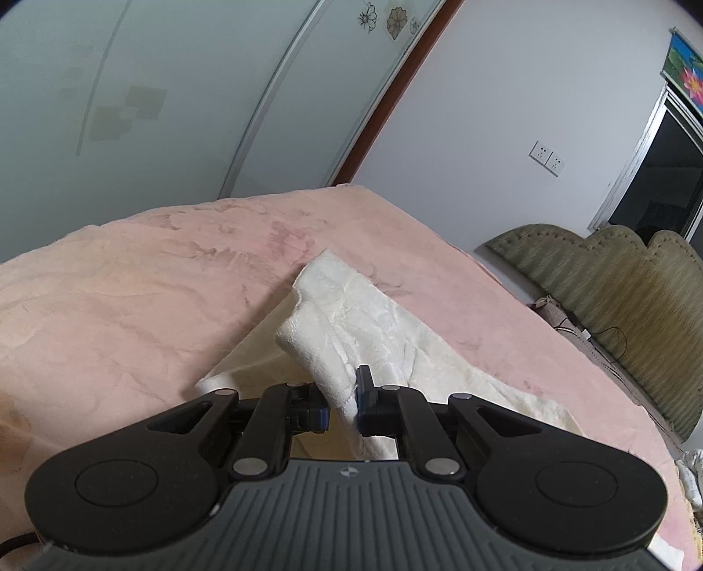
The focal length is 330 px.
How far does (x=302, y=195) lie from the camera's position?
1.498 feet

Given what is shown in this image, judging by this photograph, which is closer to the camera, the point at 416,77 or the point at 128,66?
the point at 128,66

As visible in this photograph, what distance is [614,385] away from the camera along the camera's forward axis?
69.1 centimetres

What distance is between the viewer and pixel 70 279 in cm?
13.9

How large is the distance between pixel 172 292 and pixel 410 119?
155.6cm

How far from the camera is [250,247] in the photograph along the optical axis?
10.68 inches

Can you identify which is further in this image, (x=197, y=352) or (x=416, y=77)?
(x=416, y=77)

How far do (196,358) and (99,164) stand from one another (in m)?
0.52

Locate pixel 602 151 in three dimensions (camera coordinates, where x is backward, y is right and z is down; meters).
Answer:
(-1.104, 1.240, -0.702)

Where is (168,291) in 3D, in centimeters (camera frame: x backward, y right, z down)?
(-17.7, -10.9, -0.3)

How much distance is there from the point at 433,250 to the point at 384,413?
22.40 inches

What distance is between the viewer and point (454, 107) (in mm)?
1316

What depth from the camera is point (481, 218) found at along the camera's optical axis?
1.44 m

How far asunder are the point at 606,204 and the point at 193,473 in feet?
5.86

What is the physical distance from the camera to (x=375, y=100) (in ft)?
4.37

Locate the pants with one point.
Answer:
[374, 325]

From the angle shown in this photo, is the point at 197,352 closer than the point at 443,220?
Yes

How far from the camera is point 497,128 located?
127.7cm
